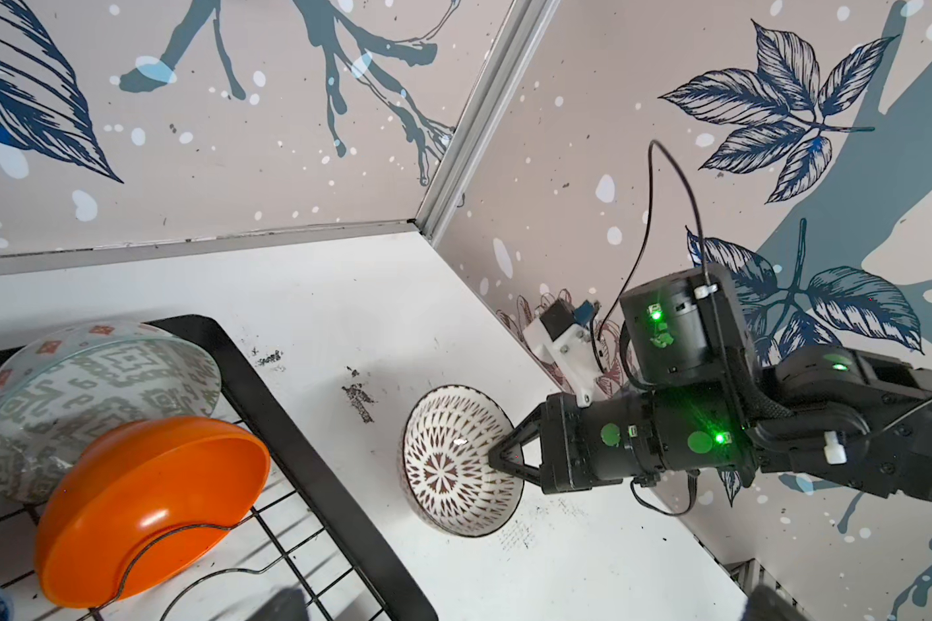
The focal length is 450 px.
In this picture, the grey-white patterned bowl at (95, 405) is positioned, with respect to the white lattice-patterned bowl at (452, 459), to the left.
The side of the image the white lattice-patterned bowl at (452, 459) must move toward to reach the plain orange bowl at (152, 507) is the left.
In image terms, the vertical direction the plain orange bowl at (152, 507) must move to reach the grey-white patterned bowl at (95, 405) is up.
